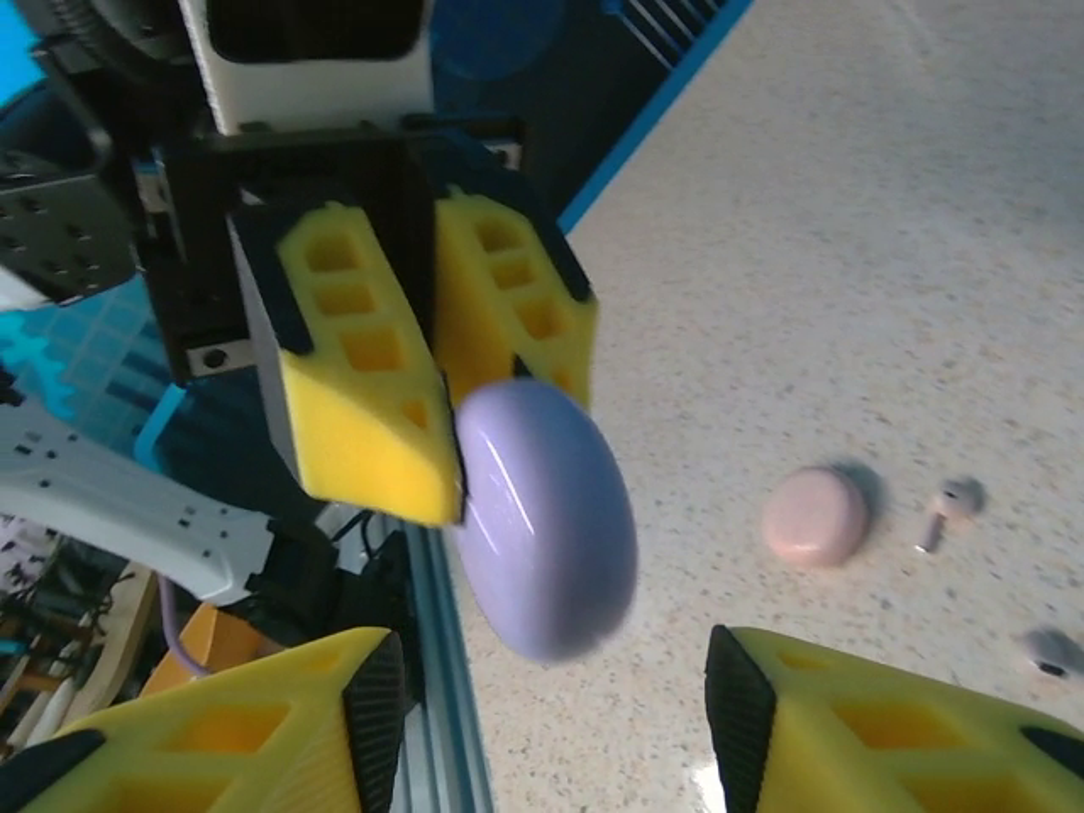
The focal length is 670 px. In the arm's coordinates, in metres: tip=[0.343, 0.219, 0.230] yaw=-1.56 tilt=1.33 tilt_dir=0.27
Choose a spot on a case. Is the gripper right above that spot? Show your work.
Case: pixel (542, 517)
Going straight down, the gripper lands: below the picture
Offset right in the picture ≈ 0.005 m
Offset up in the picture ≈ 0.018 m
Picture right, in the arm's axes = (cos(yaw), sin(yaw)) = (cos(-1.56), sin(-1.56)) = (0.011, -1.000)
Picture up, in the arm's axes = (-sin(yaw), cos(yaw)) = (1.000, 0.011)
Move = offset right × picture right + offset up × picture up = 0.005 × (0.011, -1.000) + 0.018 × (1.000, 0.011) = (0.018, -0.005) m
Goal = tip + move = (0.343, 0.219) + (0.018, -0.005) = (0.361, 0.214) m
Length of the move = √(0.018² + (-0.005)²) = 0.019 m
Lined up (within 0.02 m)? 0.019 < 0.02, so yes
